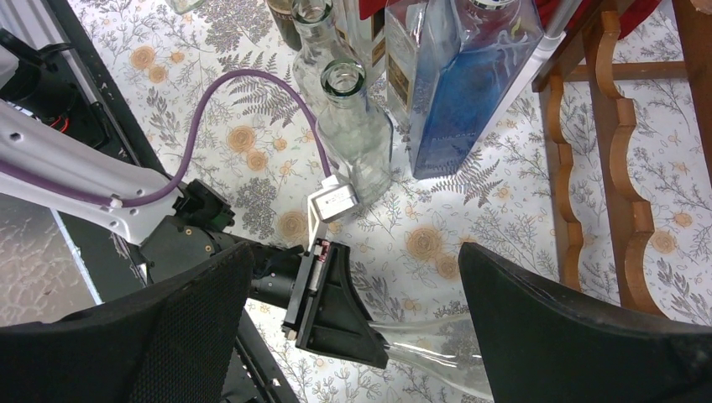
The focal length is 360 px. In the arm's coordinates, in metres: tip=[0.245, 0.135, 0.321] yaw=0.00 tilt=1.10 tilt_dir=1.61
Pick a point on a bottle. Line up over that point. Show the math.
Bottle: at (461, 42)
Spot straight below the gripper: (379, 277)
Offset right in the picture ≈ 0.057 m
Offset up in the picture ≈ 0.126 m
Picture right, in the arm's axes = (cos(yaw), sin(yaw)) = (cos(0.00), sin(0.00)) = (1.000, 0.000)
Picture up, in the arm's axes = (-sin(yaw), cos(yaw)) = (0.000, 1.000)
Move = offset right × picture right + offset up × picture up = 0.057 × (1.000, 0.000) + 0.126 × (0.000, 1.000) = (0.057, 0.126) m
Target = tip + move = (0.245, 0.135) + (0.057, 0.126) = (0.302, 0.261) m
Distance to move = √(0.057² + 0.126²) = 0.138 m
Lined up before moving (within 0.02 m)? 0.138 ≥ 0.02, so no
